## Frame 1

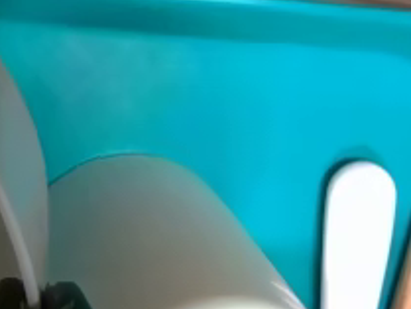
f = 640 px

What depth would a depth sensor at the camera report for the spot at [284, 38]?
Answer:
21.1 centimetres, roughly.
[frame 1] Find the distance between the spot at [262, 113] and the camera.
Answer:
Looks like 21.8 centimetres.
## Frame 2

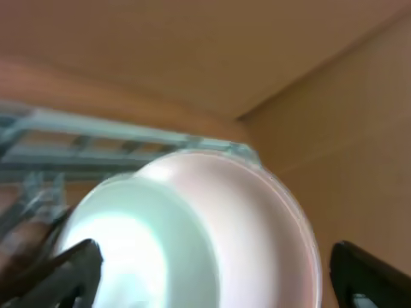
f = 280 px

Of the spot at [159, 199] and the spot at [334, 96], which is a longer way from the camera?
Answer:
The spot at [334, 96].
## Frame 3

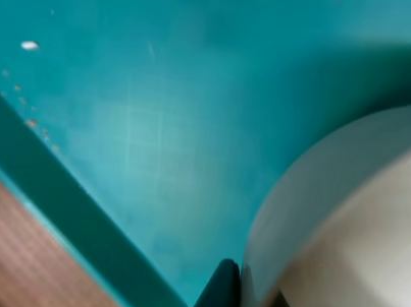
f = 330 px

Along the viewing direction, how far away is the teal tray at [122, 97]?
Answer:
12.5 centimetres from the camera.
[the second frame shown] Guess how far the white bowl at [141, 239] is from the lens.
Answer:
Maybe 25.1 centimetres.
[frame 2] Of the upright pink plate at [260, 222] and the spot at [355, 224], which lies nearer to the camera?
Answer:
The upright pink plate at [260, 222] is nearer.
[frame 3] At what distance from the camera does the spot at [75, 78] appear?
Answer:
The spot at [75, 78] sits about 12.7 centimetres away.
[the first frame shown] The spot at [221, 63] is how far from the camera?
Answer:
It's roughly 20.9 centimetres from the lens.
